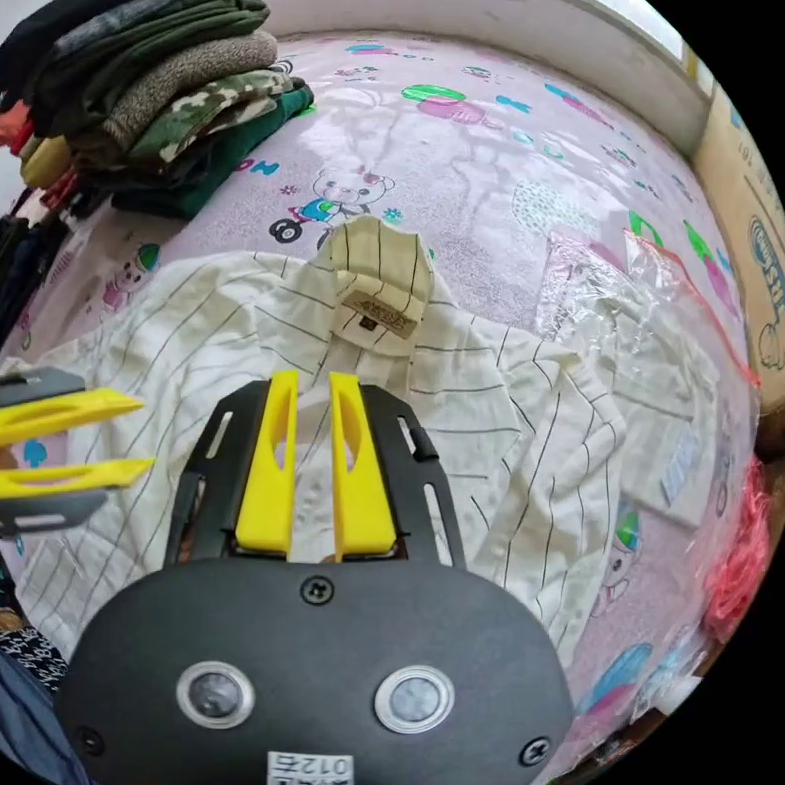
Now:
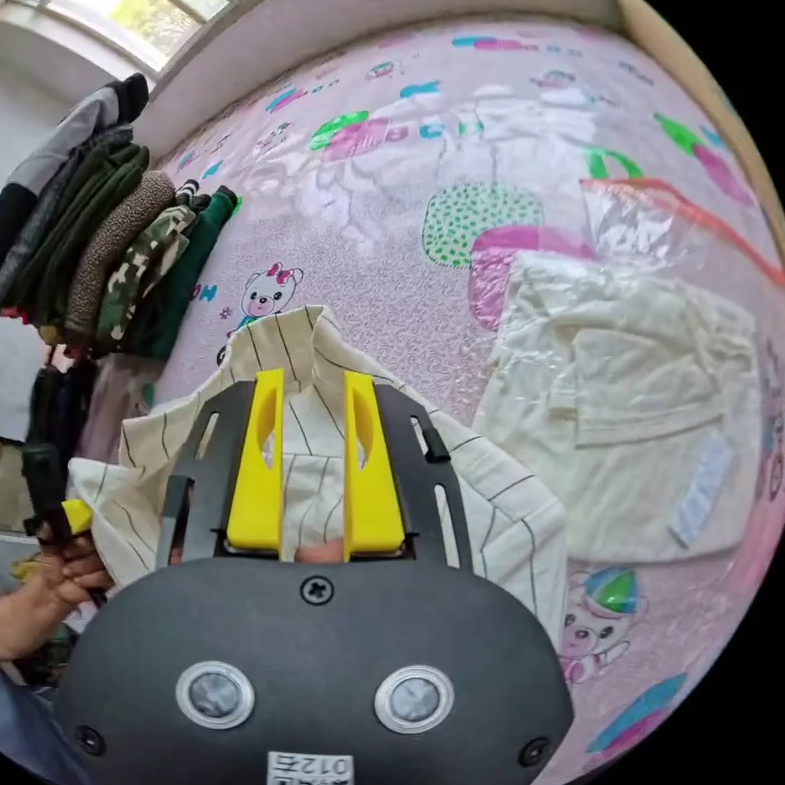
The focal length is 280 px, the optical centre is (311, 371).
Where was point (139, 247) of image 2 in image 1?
[227, 85]
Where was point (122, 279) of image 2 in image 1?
[198, 103]
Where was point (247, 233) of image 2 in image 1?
[323, 133]
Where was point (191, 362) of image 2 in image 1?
[228, 226]
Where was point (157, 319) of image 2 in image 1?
[202, 168]
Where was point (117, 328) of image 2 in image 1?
[172, 147]
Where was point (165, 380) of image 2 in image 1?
[181, 241]
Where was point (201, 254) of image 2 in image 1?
[265, 132]
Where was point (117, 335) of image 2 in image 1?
[168, 155]
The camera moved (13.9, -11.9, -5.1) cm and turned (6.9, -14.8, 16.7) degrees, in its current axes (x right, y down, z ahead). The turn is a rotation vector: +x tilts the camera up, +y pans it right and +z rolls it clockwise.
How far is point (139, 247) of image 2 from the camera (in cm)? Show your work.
Same point in image 1: (227, 85)
Lens distortion: too large to triangulate
Estimated depth ≈ 39.2 cm
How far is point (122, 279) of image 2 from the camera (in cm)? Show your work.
Same point in image 1: (198, 103)
Lens distortion: too large to triangulate
Estimated depth ≈ 37.5 cm
